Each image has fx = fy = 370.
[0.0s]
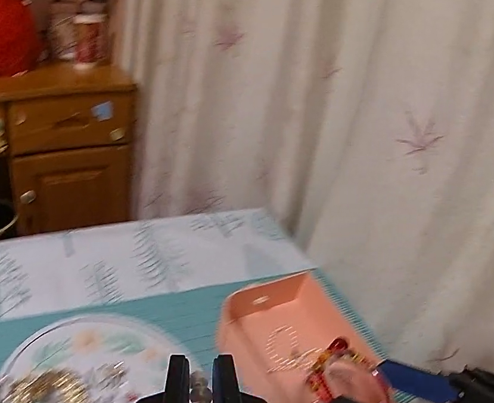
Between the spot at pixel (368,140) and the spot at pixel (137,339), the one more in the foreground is the spot at pixel (137,339).
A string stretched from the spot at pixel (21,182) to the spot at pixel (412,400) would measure 1.003 m.
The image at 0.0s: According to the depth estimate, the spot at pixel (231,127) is 0.714 m from the camera.
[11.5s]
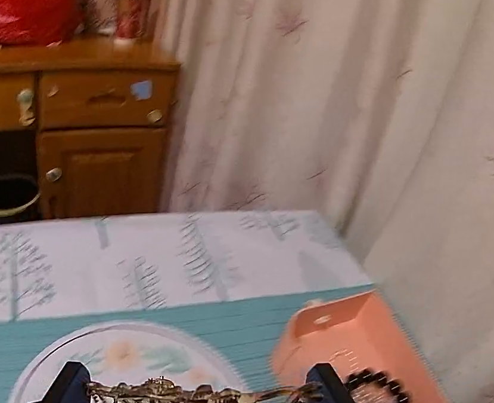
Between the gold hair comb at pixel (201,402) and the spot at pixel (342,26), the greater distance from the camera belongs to the spot at pixel (342,26).
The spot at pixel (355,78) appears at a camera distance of 0.495 m.
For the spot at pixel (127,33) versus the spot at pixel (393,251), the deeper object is the spot at pixel (127,33).
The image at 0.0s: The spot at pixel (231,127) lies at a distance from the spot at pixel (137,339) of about 0.475 m.
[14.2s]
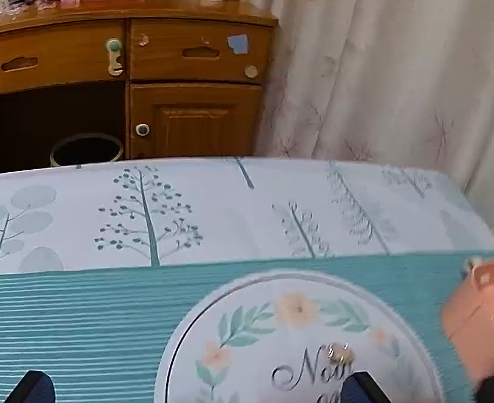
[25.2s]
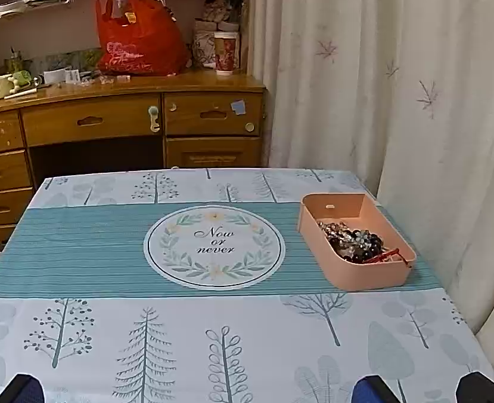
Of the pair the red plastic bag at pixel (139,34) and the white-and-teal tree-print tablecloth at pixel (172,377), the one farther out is the red plastic bag.
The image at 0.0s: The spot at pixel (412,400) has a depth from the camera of 0.355 m.
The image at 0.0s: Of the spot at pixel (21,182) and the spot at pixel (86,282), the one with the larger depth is the spot at pixel (21,182).
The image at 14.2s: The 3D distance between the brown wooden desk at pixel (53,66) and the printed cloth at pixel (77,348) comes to 0.731 m.
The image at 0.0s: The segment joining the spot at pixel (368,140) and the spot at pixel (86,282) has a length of 0.371 m.
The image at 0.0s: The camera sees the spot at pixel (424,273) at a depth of 0.392 m.
